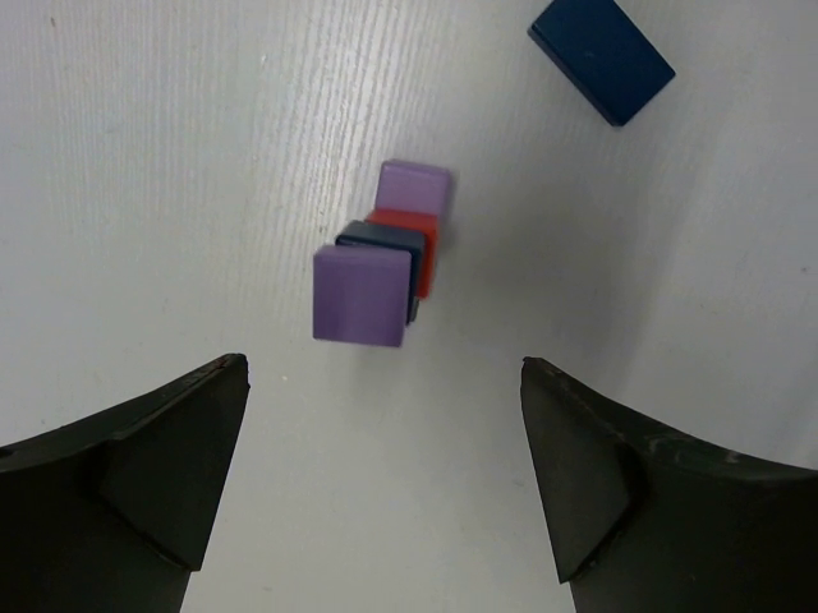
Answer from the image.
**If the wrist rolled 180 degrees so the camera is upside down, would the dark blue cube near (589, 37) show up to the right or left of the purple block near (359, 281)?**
Left.

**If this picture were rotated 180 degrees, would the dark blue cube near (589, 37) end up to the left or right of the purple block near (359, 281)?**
Left.

